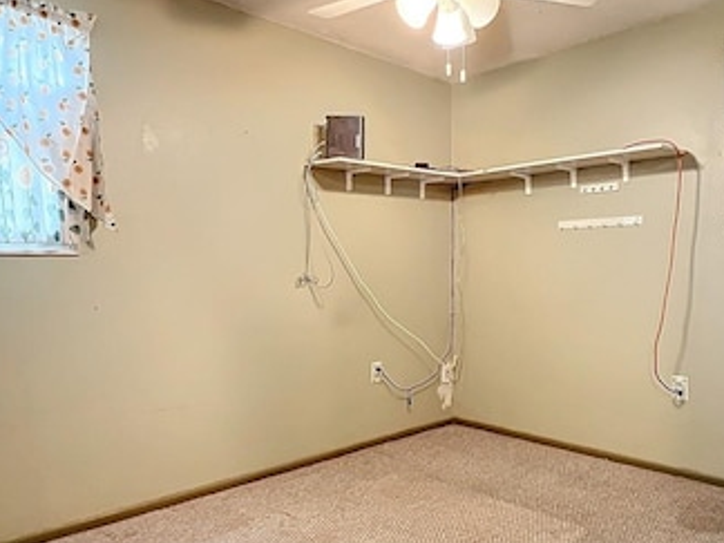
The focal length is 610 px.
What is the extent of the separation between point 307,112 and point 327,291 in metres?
1.01

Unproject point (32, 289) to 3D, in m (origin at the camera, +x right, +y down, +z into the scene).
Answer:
(-1.29, 0.07, 2.55)

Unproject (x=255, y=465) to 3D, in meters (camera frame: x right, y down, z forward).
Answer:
(-0.53, 1.00, 3.24)

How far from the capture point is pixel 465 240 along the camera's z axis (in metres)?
4.18

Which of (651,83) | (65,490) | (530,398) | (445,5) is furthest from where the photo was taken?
(530,398)

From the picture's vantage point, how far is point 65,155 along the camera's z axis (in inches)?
101

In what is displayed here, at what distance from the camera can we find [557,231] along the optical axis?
363 centimetres

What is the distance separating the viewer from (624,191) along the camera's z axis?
10.8 feet

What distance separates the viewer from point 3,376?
249 cm

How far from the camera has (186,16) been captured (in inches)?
117

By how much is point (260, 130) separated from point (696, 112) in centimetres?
224

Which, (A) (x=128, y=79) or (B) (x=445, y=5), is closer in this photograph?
(B) (x=445, y=5)

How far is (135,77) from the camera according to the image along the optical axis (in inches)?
111

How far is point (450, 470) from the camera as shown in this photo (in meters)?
3.27

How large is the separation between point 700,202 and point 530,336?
1.27 m

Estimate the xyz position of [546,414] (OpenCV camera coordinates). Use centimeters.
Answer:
(114, 87, 369)

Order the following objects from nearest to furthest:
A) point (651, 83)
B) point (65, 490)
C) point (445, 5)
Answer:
point (445, 5)
point (65, 490)
point (651, 83)

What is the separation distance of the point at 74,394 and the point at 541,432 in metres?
2.57

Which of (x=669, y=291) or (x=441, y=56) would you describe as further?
(x=441, y=56)

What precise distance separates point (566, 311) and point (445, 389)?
1032 mm

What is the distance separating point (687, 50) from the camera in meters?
3.02

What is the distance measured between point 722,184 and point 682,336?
0.79 meters
